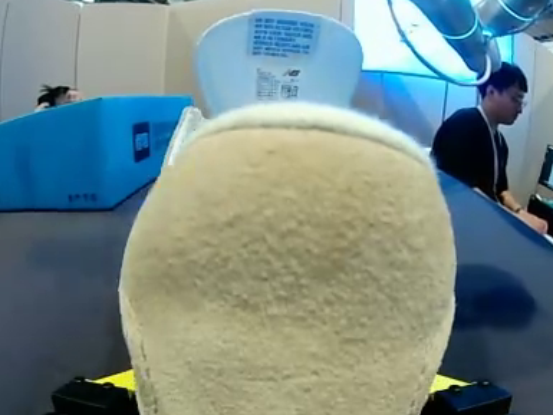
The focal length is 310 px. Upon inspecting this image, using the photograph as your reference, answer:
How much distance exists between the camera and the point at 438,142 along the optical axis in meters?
1.096

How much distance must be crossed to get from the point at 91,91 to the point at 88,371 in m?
2.574

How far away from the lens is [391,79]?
1.863 meters

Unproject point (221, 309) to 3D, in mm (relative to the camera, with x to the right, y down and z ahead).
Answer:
(-9, 16, 45)

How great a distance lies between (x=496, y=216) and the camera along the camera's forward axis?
0.416m

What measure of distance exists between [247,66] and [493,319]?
0.765 ft

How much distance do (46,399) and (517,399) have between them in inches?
9.97

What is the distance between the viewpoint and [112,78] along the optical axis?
211.1 cm

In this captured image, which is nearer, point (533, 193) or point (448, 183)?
point (448, 183)

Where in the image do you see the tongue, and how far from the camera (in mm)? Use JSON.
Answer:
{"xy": [277, 52], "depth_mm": 140}

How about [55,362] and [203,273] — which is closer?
[203,273]

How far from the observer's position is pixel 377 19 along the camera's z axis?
1.638m

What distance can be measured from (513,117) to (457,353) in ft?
4.203

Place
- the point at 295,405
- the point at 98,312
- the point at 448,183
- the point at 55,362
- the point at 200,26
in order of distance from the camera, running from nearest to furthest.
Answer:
the point at 295,405 → the point at 55,362 → the point at 98,312 → the point at 448,183 → the point at 200,26

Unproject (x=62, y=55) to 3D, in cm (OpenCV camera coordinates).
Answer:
(-157.4, -121.2, 164.0)

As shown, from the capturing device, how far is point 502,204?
3.711ft

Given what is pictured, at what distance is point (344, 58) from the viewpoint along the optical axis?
5.57 inches

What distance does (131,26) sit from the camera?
2.046 meters
